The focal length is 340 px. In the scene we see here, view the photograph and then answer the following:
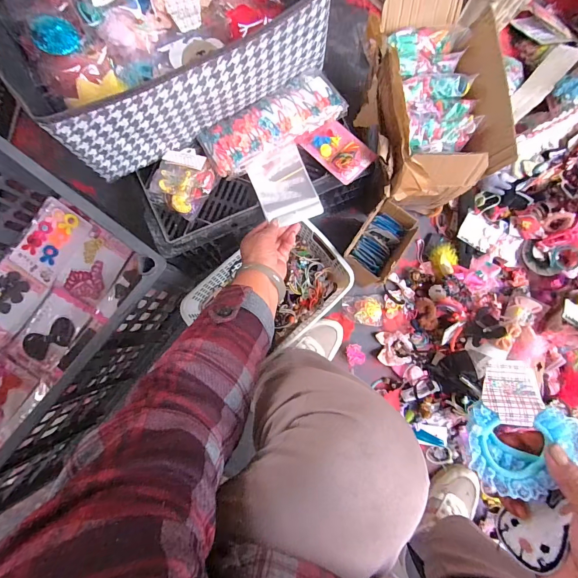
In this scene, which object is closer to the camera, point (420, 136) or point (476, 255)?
point (420, 136)

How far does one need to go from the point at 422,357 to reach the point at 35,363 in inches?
29.10

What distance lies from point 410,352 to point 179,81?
0.62 meters

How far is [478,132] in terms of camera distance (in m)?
0.55

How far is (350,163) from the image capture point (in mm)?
550

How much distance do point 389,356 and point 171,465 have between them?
560 millimetres

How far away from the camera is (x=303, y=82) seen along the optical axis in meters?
0.53

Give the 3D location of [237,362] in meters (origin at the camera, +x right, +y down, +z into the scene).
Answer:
(-0.051, 0.074, 0.349)

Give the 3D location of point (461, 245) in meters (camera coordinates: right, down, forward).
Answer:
(0.385, -0.096, 0.719)

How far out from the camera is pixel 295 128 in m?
0.52

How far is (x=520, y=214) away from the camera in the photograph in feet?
2.36

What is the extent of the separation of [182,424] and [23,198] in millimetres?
575

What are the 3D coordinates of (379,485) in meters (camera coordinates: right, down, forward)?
(0.065, 0.139, 0.241)

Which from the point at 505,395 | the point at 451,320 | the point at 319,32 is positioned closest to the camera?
the point at 505,395

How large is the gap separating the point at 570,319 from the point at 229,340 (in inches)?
26.54

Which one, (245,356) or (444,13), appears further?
(444,13)

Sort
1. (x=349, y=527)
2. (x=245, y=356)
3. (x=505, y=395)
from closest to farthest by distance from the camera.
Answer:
(x=349, y=527) < (x=505, y=395) < (x=245, y=356)

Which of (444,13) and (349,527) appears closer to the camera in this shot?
(349,527)

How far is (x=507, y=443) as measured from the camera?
0.27 metres

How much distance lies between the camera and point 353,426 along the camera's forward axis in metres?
0.26

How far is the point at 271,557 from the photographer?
0.22 metres

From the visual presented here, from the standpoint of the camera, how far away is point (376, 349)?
0.71 meters

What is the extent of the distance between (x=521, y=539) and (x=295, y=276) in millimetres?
512
